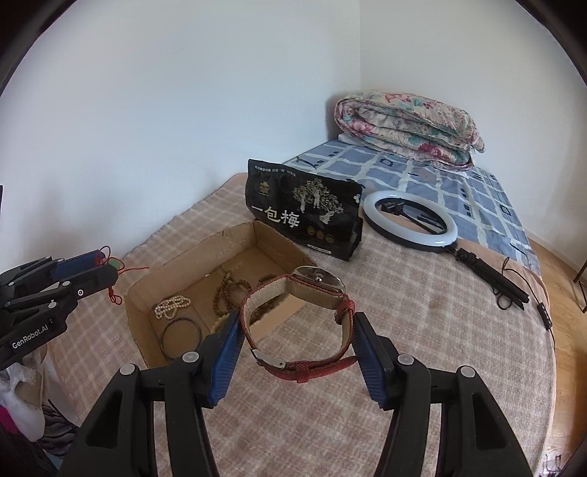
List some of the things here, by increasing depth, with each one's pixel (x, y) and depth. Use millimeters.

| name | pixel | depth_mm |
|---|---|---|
| black snack bag | [319, 213] | 382 |
| cardboard box | [252, 251] | 411 |
| white ring light | [394, 231] | 429 |
| folded floral quilt | [409, 126] | 821 |

